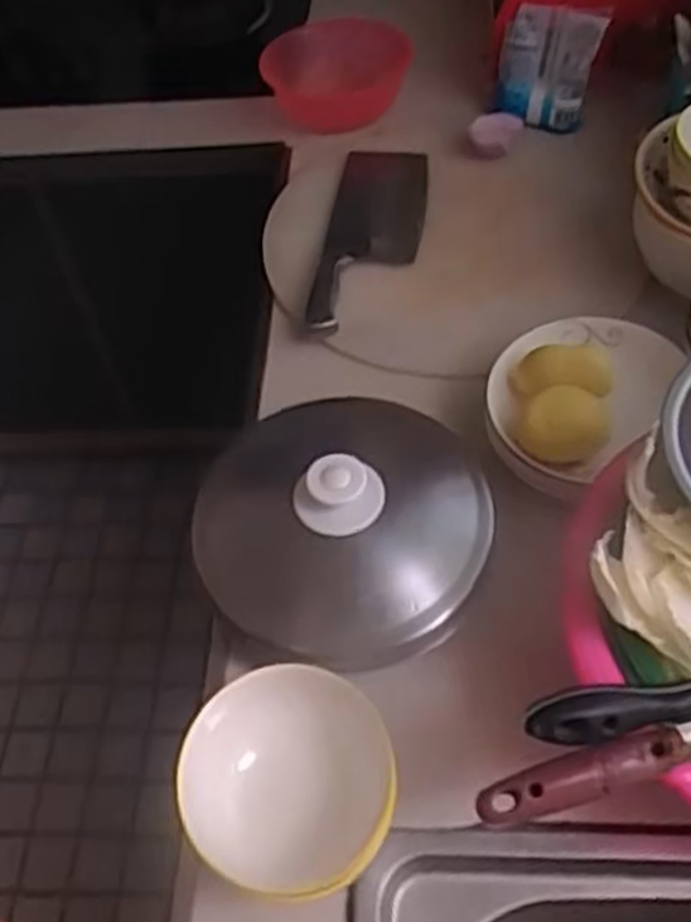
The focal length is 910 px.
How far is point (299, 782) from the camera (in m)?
0.528
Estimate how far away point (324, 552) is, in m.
0.657
